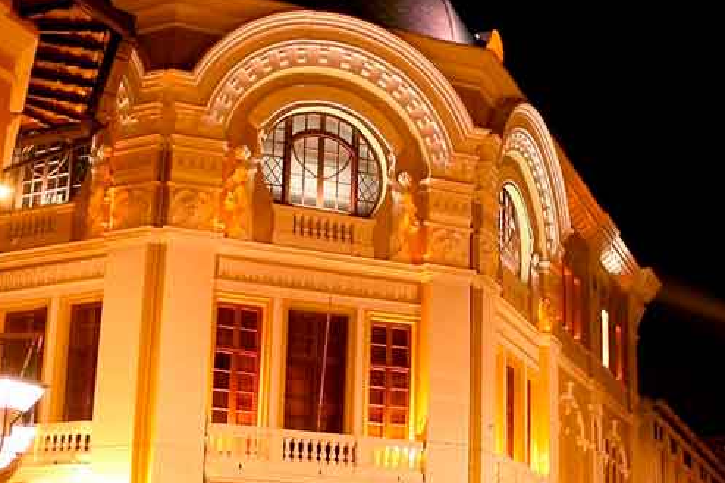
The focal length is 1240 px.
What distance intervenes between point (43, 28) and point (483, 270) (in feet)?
46.1

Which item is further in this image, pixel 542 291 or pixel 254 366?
pixel 542 291

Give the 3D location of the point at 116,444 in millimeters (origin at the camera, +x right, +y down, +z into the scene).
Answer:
(-4680, 3887, 24117)

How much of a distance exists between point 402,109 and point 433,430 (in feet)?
22.8

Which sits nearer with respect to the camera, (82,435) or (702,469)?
(82,435)

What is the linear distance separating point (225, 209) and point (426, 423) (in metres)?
6.02

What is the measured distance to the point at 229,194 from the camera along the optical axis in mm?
25558

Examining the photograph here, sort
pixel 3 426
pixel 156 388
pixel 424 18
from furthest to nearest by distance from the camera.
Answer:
pixel 424 18, pixel 156 388, pixel 3 426

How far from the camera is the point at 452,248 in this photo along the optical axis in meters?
26.6

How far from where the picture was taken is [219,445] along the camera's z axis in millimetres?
24292

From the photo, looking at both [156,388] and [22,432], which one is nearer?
[22,432]

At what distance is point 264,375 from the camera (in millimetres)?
25350

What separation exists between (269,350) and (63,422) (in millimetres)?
4360

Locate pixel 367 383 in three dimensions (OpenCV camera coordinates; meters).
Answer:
(0.11, 2.97, 25.85)

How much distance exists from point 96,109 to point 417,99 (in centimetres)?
1140

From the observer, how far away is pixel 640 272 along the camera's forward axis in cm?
4139

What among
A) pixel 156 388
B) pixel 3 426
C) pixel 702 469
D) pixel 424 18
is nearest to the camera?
pixel 3 426

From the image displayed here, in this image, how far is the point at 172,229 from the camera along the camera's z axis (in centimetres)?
2485

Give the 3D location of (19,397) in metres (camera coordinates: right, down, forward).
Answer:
(-3.39, 1.56, 12.64)

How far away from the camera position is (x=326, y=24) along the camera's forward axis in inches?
1038

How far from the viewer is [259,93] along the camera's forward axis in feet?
86.6

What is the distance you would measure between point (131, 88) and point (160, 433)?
708cm

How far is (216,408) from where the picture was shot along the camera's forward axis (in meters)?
25.0
